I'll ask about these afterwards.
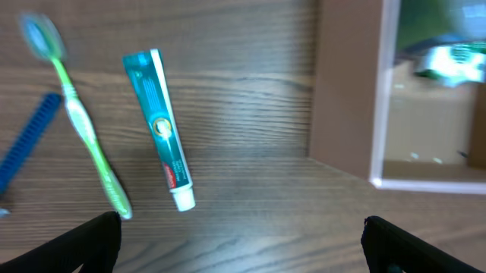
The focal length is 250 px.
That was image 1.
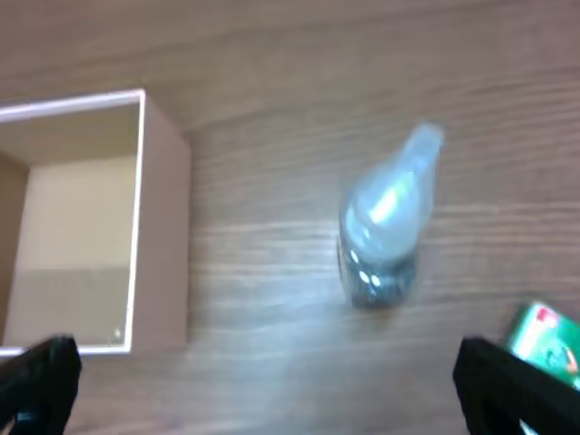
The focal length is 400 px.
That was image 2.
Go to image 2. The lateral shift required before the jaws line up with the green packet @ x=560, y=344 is 8.1 inches to the right.
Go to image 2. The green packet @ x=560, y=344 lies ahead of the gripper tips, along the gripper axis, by 5.4 inches.
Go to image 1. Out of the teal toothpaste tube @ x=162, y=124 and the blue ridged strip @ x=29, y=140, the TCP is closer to the teal toothpaste tube.
